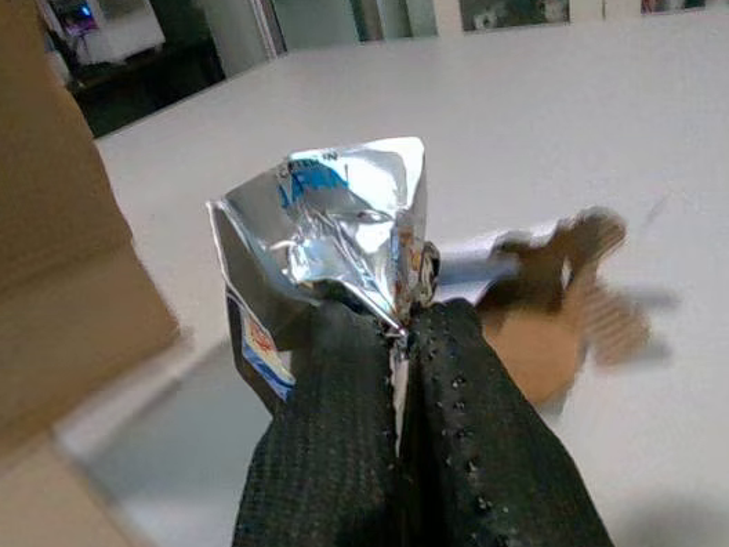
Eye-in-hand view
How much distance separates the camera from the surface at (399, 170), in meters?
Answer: 0.110
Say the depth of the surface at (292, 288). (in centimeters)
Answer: 10.5
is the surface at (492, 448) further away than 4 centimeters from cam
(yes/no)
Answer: yes
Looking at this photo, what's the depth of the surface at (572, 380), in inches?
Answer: 8.3
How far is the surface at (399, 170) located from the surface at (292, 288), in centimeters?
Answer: 3.1
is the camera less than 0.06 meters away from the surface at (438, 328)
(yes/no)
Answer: no
